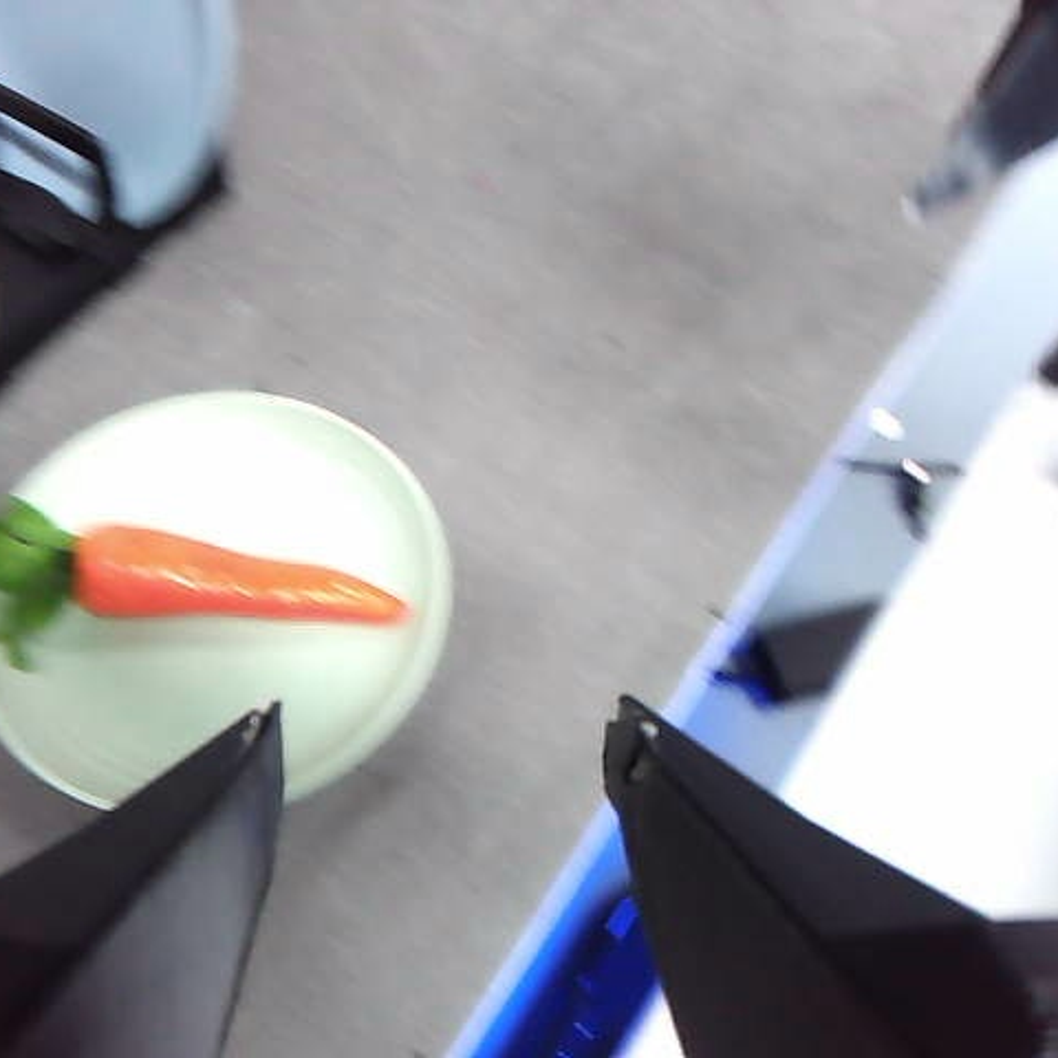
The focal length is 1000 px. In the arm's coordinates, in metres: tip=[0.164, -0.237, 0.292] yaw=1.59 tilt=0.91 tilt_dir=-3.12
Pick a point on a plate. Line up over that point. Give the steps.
Plate: at (212, 684)
Where the gripper would land: (452, 1002)
Gap right in the picture ≈ -0.103 m
Gap up in the picture ≈ 0.123 m
Picture right, in the arm's axes = (cos(yaw), sin(yaw)) = (cos(1.59), sin(1.59)) = (-0.019, 1.000)
Picture up, in the arm's axes = (-sin(yaw), cos(yaw)) = (-1.000, -0.019)
Move = gap right × picture right + gap up × picture up = -0.103 × (-0.019, 1.000) + 0.123 × (-1.000, -0.019) = (-0.121, -0.105) m
Target = tip + move = (0.164, -0.237) + (-0.121, -0.105) = (0.043, -0.342) m
Distance to move = √((-0.121)² + (-0.105)²) = 0.160 m
Already lined up (within 0.02 m)? 0.160 ≥ 0.02, so no
